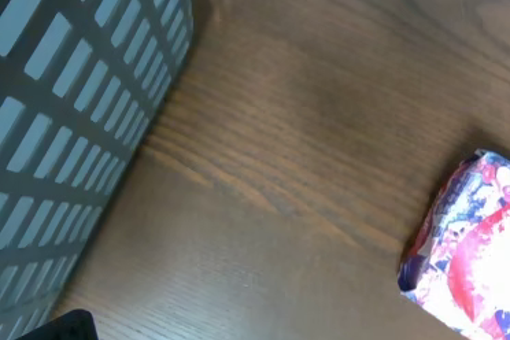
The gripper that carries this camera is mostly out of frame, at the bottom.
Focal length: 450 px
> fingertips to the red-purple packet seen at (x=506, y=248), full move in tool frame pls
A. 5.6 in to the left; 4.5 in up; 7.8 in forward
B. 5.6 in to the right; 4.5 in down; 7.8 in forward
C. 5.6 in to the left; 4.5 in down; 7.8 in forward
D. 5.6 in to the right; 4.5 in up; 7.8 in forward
B
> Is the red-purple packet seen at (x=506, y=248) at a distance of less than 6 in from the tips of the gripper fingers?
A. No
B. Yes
A
